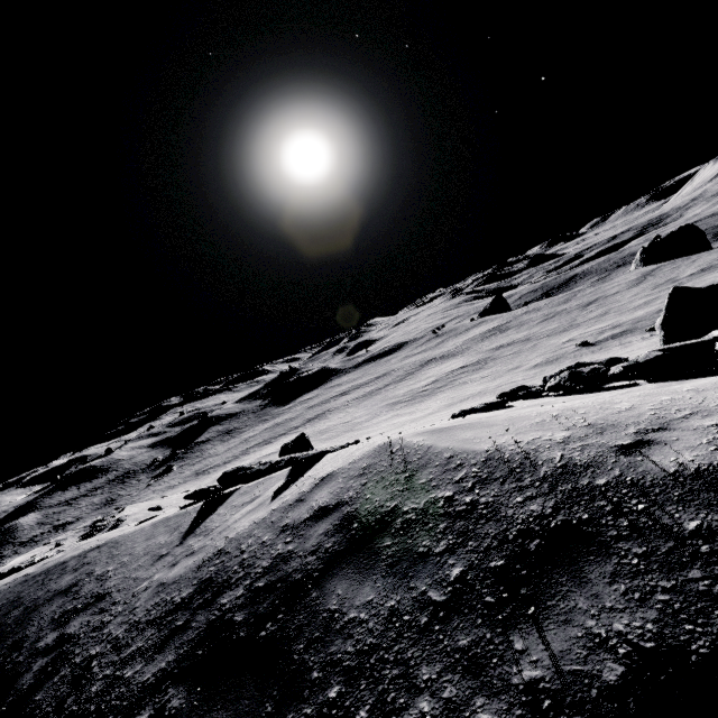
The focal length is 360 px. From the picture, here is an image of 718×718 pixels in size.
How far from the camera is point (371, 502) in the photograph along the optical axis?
486 cm

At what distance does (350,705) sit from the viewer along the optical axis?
266cm

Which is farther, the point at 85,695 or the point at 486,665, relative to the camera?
the point at 85,695

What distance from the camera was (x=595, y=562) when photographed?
8.63 ft

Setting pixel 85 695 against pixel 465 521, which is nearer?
pixel 465 521

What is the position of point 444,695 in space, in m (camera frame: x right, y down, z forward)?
(0.57, 2.24, 2.40)

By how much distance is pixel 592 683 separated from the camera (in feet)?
6.73

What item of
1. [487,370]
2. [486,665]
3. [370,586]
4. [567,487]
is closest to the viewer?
[486,665]

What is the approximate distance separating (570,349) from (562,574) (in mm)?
44301

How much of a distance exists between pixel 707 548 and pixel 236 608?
4671 mm

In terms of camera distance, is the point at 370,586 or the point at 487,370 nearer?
the point at 370,586

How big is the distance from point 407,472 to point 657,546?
2904 mm

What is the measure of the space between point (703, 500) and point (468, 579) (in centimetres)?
184

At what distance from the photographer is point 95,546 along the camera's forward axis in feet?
36.1

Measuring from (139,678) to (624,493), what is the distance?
5.61 m

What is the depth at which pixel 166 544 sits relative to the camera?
28.4 ft

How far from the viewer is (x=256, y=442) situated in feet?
245

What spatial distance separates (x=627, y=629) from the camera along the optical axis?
218 cm

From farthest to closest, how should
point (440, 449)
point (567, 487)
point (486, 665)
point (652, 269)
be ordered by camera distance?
point (652, 269), point (440, 449), point (567, 487), point (486, 665)

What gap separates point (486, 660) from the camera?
245 cm

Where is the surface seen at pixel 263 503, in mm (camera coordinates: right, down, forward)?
(-2048, 3078, 7664)

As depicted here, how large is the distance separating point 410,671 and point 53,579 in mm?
12303

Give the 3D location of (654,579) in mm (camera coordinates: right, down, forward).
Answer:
(1927, 1437, 2340)
